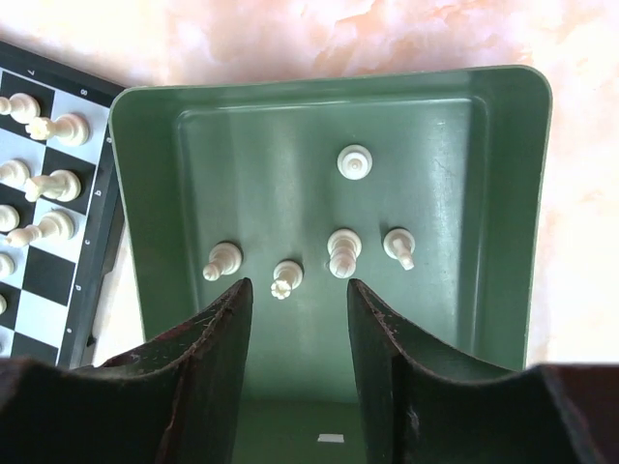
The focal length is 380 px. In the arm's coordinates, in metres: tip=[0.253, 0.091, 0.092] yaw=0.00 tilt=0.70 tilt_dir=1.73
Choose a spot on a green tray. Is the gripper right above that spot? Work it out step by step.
Green tray: at (233, 161)
Going straight down, the gripper lands at: (318, 244)
Gap right in the picture ~ -0.050 m
Gap up in the picture ~ 0.048 m
Picture right, in the arm's axes = (cos(yaw), sin(yaw)) = (cos(0.00), sin(0.00)) = (1.000, 0.000)
Picture up, in the arm's axes = (-sin(yaw), cos(yaw)) = (0.000, 1.000)
Move = gap right * picture right + gap up * picture up = -0.050 * (1.000, 0.000) + 0.048 * (0.000, 1.000) = (-0.050, 0.048) m
Goal = tip + move = (0.253, 0.091) + (-0.050, 0.048) = (0.203, 0.139) m
Length of the move = sqrt((-0.050)**2 + 0.048**2) = 0.069 m
Lined up (within 0.02 m)? 0.069 >= 0.02, so no
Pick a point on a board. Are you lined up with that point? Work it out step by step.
Board: at (52, 290)
Going straight down, the gripper lands at: (318, 244)
Gap right in the picture ~ -0.165 m
Gap up in the picture ~ -0.033 m
Picture right, in the arm's axes = (cos(yaw), sin(yaw)) = (cos(0.00), sin(0.00)) = (1.000, 0.000)
Picture up, in the arm's axes = (-sin(yaw), cos(yaw)) = (0.000, 1.000)
Move = gap right * picture right + gap up * picture up = -0.165 * (1.000, 0.000) + (-0.033) * (0.000, 1.000) = (-0.165, -0.033) m
Goal = tip + move = (0.253, 0.091) + (-0.165, -0.033) = (0.088, 0.058) m
Length of the move = sqrt((-0.165)**2 + (-0.033)**2) = 0.168 m
Lined up (within 0.02 m)? 0.168 >= 0.02, so no
